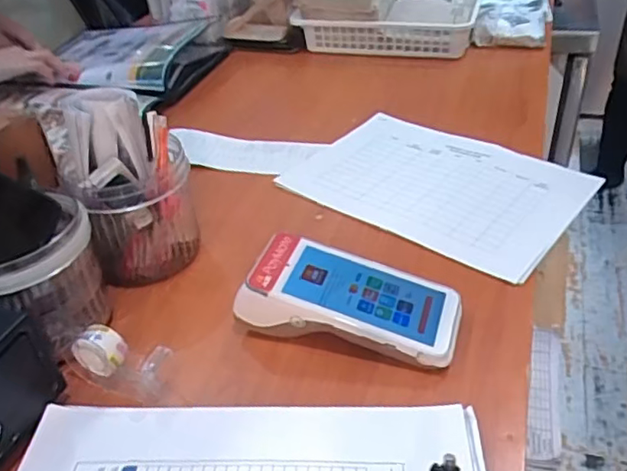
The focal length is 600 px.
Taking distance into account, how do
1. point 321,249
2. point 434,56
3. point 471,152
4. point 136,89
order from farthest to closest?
1. point 434,56
2. point 136,89
3. point 471,152
4. point 321,249

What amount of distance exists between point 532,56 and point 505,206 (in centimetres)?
43.4

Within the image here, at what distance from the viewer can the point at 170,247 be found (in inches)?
22.16

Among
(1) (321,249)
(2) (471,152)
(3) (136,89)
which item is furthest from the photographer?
(3) (136,89)

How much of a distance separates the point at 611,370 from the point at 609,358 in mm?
41

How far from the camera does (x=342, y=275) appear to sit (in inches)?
19.16

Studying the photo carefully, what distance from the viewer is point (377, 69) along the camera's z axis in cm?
96.3

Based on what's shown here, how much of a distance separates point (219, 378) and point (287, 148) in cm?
35.2

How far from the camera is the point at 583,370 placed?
1539 mm

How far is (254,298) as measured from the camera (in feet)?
1.533

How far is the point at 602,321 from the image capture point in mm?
1675

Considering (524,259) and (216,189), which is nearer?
(524,259)

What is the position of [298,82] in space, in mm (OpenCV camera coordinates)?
(-25, -258, 1003)

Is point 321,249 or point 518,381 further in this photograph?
point 321,249

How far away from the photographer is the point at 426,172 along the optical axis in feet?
2.237

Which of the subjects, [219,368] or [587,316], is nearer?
[219,368]

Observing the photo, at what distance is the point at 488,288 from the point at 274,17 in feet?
2.351

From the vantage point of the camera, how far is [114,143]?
1.791 feet

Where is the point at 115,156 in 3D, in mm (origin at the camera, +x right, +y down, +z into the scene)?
(-182, -73, 548)

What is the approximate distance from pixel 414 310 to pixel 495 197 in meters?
0.223

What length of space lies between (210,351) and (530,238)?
0.312m

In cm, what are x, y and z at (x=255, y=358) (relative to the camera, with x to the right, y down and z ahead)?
(-4.7, 10.0, 48.2)

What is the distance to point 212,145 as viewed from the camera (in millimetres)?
743
